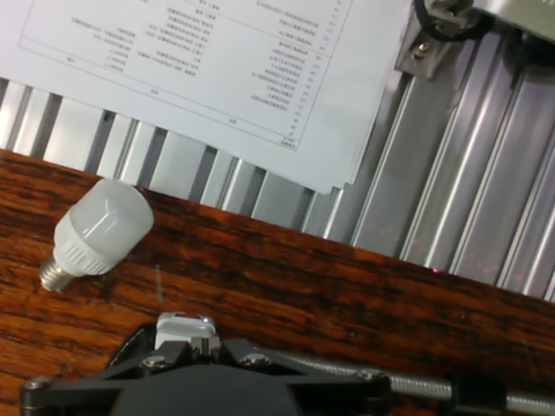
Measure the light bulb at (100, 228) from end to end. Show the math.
True size ~ 9.5 cm
Opposite edges: (43, 286), (138, 191)
Apparent size = sqrt((138 - 43)**2 + (286 - 191)**2) = 134 px
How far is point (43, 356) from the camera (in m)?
0.386
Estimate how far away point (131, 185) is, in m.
0.360
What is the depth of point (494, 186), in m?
0.393
